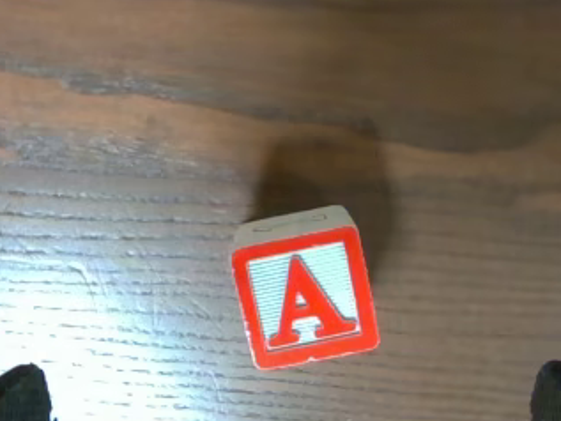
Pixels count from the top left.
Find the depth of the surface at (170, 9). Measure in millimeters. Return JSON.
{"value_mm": 148}

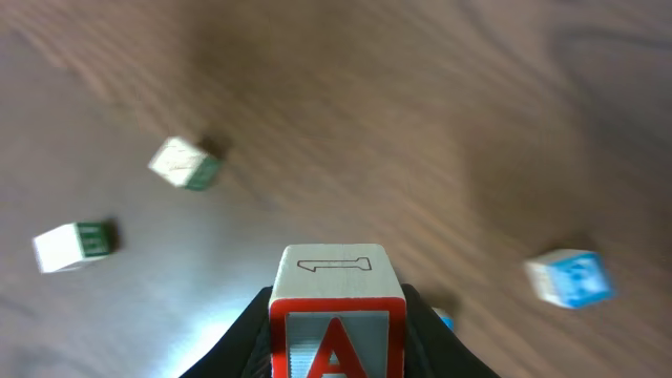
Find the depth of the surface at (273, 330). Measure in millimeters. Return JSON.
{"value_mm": 74}

